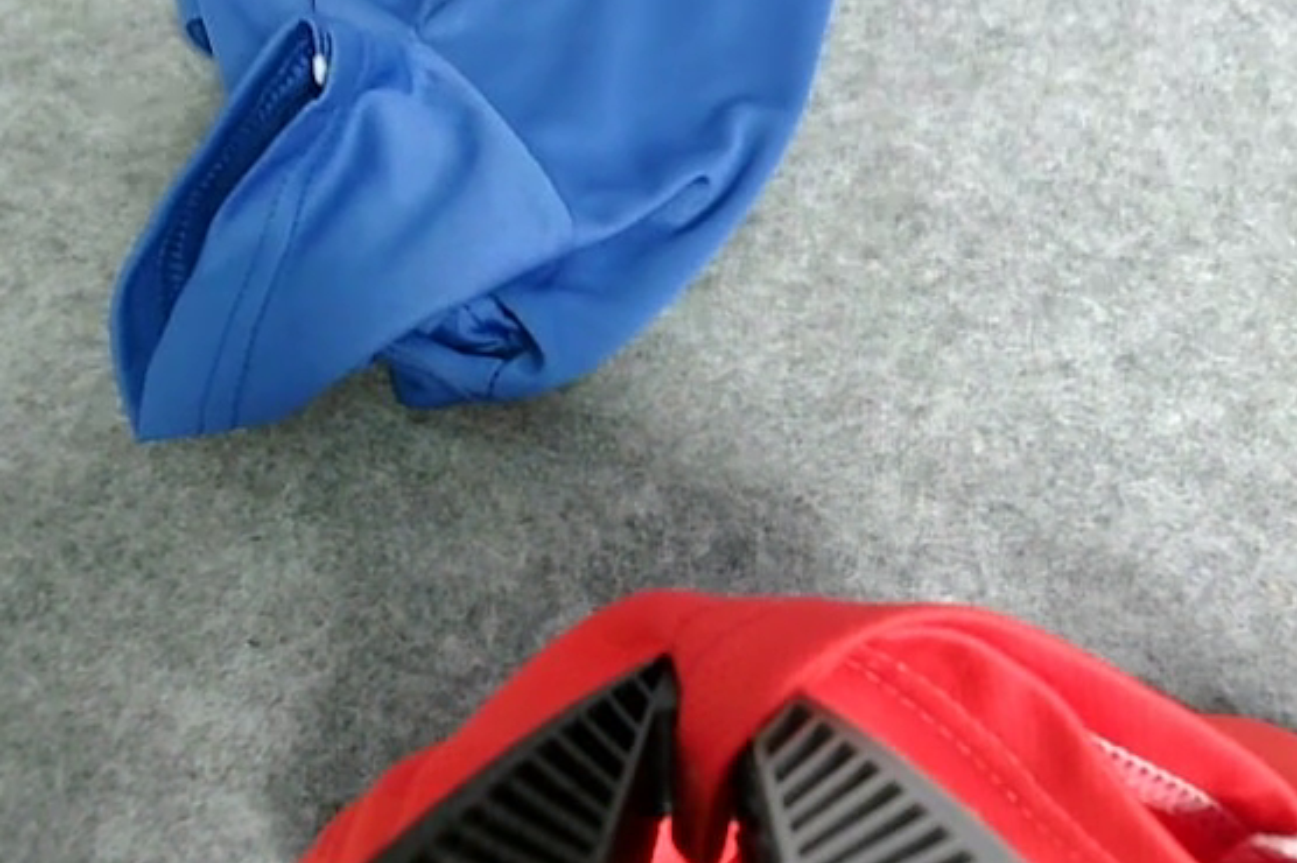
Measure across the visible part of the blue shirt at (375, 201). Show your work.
Actual span: about 13.1 cm
Endpoints: (162, 201), (754, 201)
Span in the image = 754 - 162 = 592 px
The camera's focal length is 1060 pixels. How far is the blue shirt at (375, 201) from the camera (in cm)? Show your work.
Distance from the camera = focal length * actual span / span in the image = 1060 * 13.1 / 592 = 23.5 cm
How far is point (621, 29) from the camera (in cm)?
27.4
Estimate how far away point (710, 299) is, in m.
0.261
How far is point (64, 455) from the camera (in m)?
0.232
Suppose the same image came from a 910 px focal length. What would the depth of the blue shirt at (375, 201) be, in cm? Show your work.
Distance from the camera = focal length * actual span / span in the image = 910 * 13.1 / 592 = 20.1 cm
